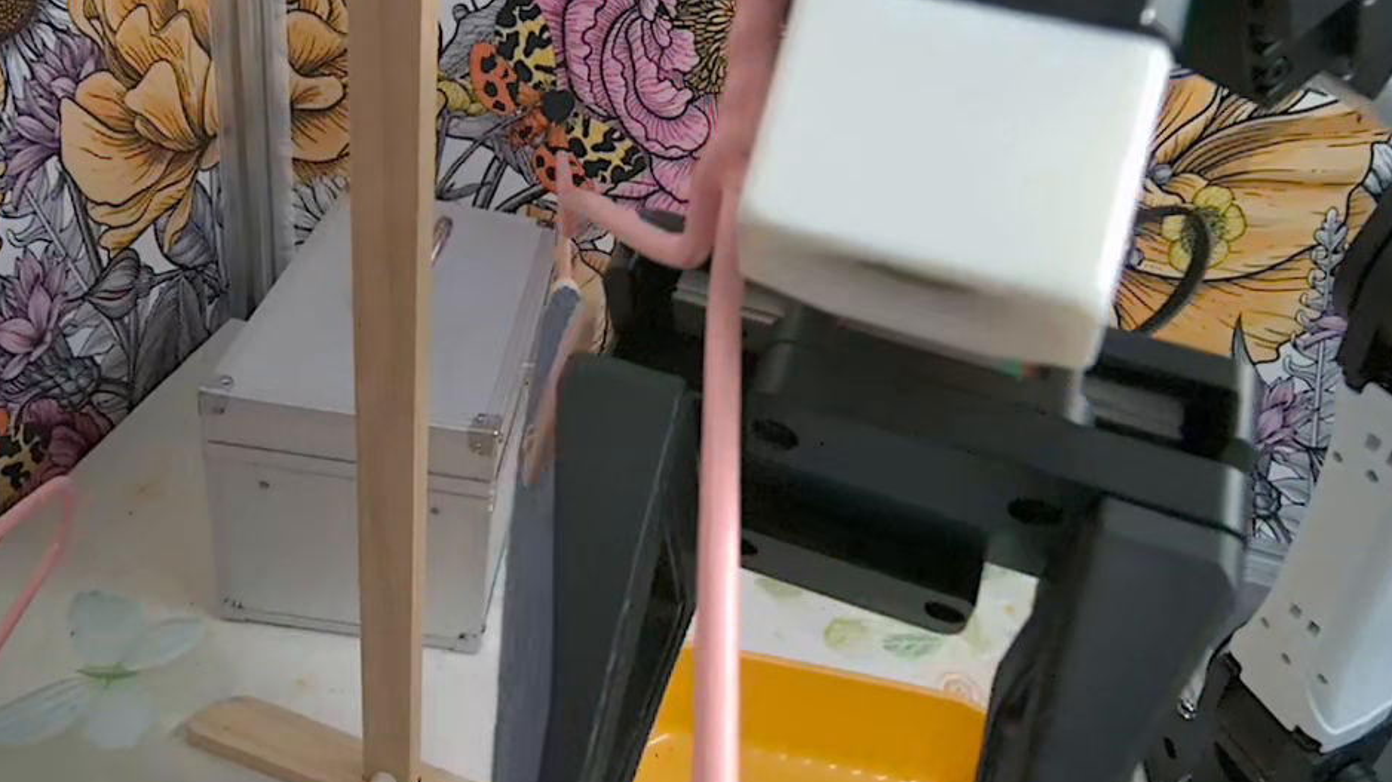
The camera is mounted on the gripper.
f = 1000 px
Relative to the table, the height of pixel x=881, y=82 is 48.2 centimeters.
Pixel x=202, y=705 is 0.0 centimeters above the table.
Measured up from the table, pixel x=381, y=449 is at 23.0 centimeters.
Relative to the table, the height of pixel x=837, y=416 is 42.3 centimeters.
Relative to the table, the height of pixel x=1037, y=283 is 47.4 centimeters.
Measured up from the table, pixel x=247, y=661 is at 0.0 centimeters.
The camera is 50.5 centimeters above the table.
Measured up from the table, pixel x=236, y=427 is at 14.3 centimeters.
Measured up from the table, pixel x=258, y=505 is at 9.3 centimeters.
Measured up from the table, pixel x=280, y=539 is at 7.1 centimeters.
